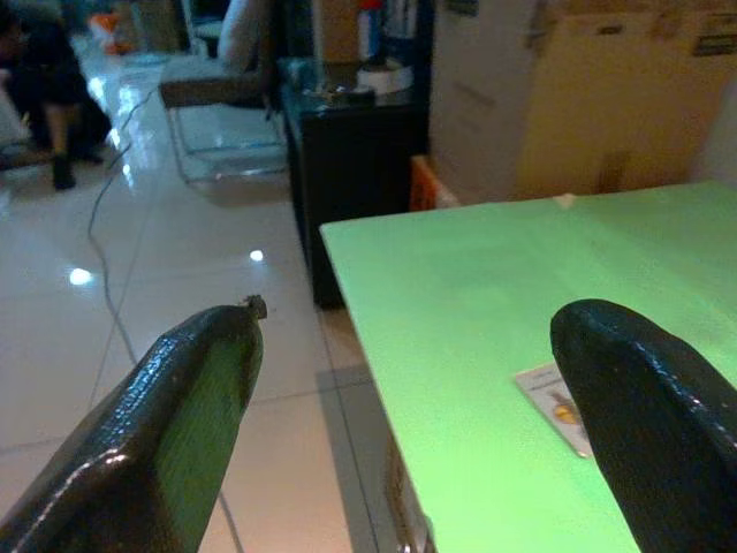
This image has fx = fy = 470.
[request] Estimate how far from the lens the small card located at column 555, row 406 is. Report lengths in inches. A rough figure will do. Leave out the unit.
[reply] 13
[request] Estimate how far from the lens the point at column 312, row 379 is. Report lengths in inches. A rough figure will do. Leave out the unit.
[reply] 41
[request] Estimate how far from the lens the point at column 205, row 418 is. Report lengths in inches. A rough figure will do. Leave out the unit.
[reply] 3
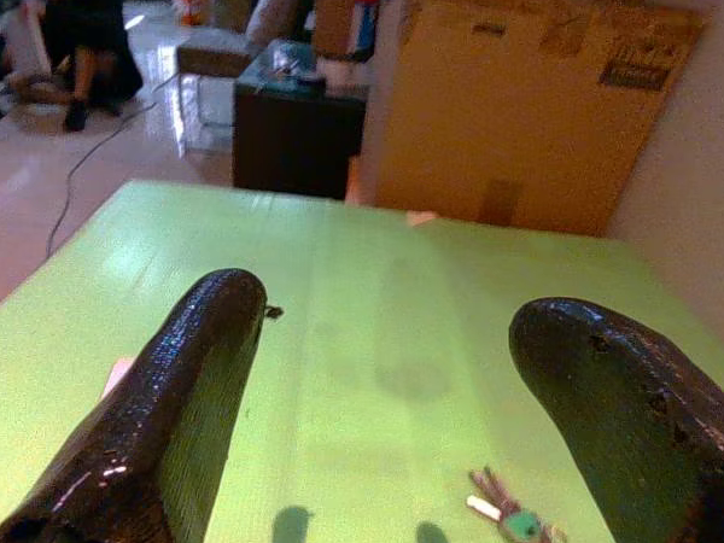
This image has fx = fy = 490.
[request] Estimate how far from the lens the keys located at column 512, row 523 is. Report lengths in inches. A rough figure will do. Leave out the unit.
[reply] 10
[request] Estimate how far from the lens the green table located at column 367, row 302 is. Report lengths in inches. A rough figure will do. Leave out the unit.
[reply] 17
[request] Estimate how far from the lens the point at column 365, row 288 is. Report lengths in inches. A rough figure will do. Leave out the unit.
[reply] 17
